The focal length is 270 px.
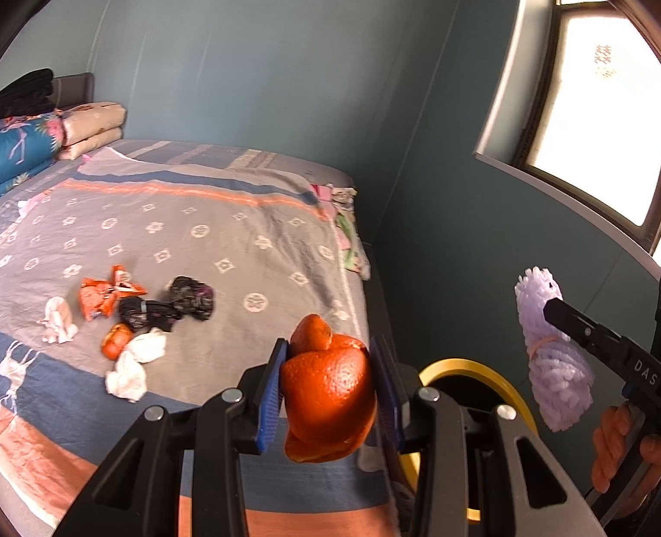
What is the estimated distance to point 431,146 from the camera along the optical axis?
1.221 metres

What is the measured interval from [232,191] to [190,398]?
2.213 feet

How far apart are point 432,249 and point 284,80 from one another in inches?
52.44

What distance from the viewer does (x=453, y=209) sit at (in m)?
0.923

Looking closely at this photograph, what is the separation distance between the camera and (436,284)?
94.2 cm

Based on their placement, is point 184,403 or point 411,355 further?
point 411,355

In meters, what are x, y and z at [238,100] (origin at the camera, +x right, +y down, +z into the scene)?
(-0.588, -1.087, 1.390)

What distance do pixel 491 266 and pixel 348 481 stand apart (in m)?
0.657

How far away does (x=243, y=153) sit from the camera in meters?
1.436

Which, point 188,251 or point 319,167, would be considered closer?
point 188,251

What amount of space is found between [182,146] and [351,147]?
3.598 ft

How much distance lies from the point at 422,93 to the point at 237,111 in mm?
1186

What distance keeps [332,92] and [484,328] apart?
59.51 inches

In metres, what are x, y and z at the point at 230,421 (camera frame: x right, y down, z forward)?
(-0.029, 0.044, 0.065)

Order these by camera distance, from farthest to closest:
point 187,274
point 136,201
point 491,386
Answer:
point 136,201
point 187,274
point 491,386

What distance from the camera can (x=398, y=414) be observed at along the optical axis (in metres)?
0.069

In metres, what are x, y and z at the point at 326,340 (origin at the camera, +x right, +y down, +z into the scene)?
(-0.001, 0.030, 0.107)

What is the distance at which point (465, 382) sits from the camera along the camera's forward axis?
0.382 metres

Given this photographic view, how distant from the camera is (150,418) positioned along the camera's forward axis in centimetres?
5.8

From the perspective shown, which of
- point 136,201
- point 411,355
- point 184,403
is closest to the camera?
point 184,403

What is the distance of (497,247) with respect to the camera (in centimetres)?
64.7

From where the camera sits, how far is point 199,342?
0.365m

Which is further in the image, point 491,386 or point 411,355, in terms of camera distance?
point 411,355
